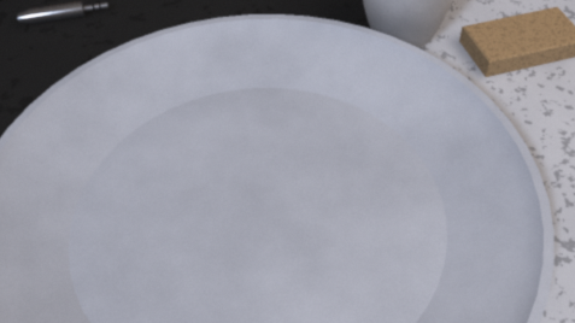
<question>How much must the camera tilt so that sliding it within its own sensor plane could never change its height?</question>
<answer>41 degrees</answer>
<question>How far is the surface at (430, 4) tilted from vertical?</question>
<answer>6 degrees</answer>
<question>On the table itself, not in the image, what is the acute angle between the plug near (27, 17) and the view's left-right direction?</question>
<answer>13 degrees</answer>
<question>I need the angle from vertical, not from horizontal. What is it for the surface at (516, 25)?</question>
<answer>90 degrees</answer>
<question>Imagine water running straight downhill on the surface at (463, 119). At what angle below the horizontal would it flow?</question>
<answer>26 degrees</answer>
